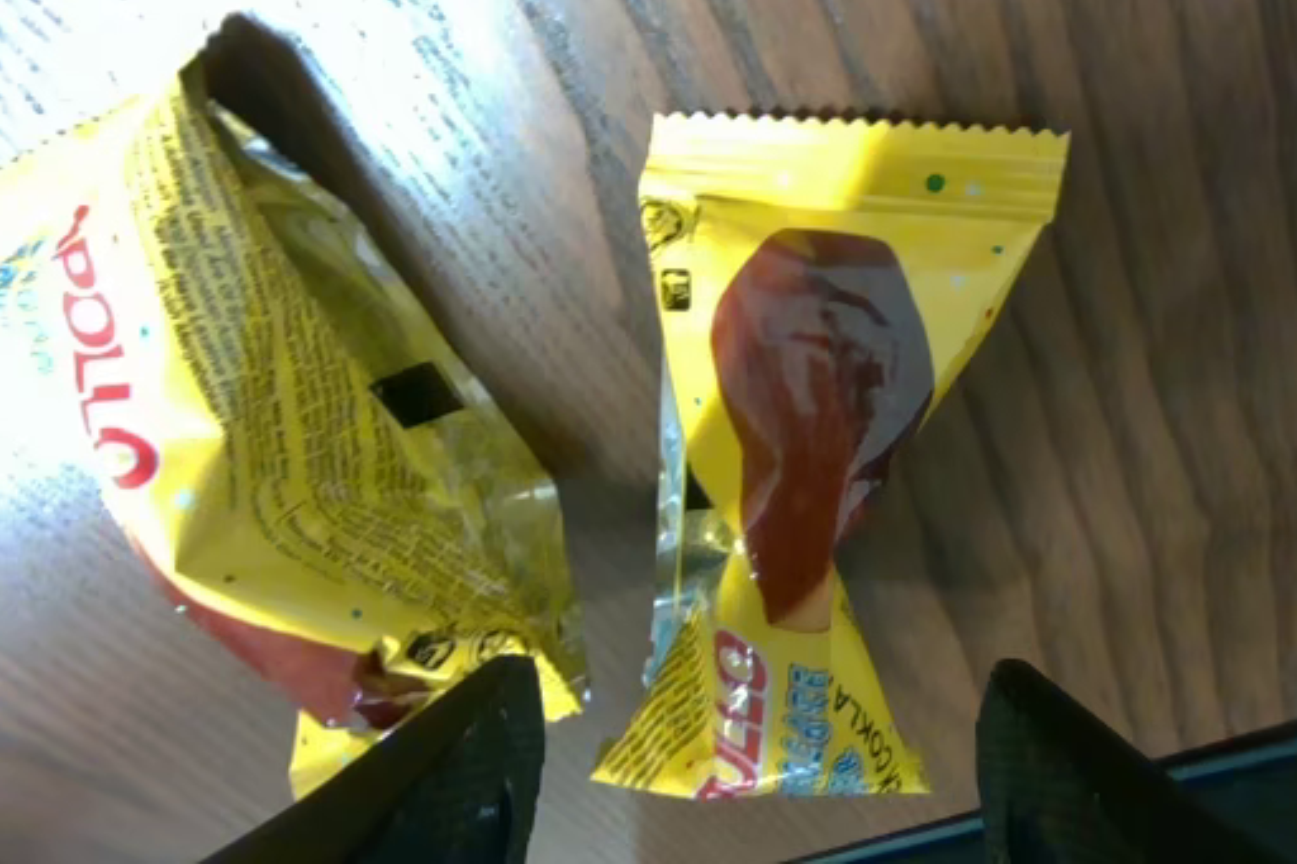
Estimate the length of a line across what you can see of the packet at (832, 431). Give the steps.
Real size: about 9.4 cm
Opposite edges: (803, 794), (857, 123)
Size in pixels = sqrt((857 - 803)^2 + (794 - 123)^2) = 673 px
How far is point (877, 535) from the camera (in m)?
0.154
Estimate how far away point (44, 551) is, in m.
0.157
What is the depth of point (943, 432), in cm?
14.1
